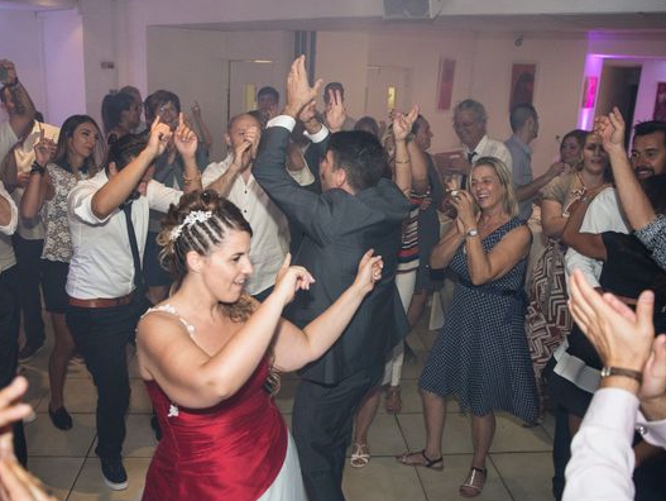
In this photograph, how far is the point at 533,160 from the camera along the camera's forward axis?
10.8 meters

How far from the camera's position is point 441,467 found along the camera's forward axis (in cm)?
318

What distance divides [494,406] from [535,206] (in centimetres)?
245

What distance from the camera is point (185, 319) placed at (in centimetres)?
172

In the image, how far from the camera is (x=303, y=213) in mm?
2328

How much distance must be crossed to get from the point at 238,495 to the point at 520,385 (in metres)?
1.61

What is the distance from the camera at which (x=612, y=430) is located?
1.09 m

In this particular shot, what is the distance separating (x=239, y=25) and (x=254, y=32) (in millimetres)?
1387

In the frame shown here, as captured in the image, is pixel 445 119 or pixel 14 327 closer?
pixel 14 327

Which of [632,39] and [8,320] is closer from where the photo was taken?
[8,320]

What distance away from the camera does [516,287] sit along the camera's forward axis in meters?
2.74

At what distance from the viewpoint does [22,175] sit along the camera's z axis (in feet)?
12.7

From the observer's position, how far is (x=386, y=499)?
292 centimetres

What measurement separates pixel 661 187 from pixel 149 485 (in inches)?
83.0

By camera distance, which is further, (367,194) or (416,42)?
(416,42)

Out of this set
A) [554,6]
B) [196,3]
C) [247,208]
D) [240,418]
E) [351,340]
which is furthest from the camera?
[196,3]

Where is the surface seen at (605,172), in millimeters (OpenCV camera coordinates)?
(1521, -434, 3283)

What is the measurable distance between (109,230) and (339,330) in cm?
129

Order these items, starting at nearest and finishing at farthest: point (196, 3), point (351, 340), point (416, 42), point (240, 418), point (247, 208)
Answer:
point (240, 418)
point (351, 340)
point (247, 208)
point (196, 3)
point (416, 42)

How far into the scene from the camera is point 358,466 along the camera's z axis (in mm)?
3157

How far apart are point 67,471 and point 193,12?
5.41 m

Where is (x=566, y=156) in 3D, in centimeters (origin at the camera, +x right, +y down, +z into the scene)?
(196, -79, 491)

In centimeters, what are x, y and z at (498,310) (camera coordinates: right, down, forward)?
(78, 28, 277)
